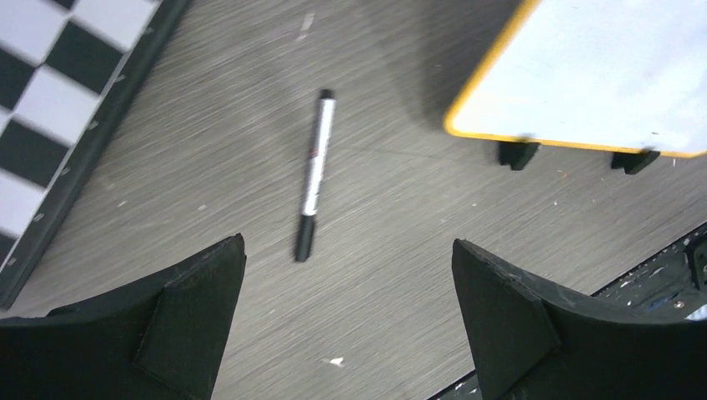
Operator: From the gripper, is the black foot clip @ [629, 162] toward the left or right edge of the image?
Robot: Right
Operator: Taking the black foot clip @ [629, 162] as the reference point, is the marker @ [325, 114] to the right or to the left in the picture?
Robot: Left
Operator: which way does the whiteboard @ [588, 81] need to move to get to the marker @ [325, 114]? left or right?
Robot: Left
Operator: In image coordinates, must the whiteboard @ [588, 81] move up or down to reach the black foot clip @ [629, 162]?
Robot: Down
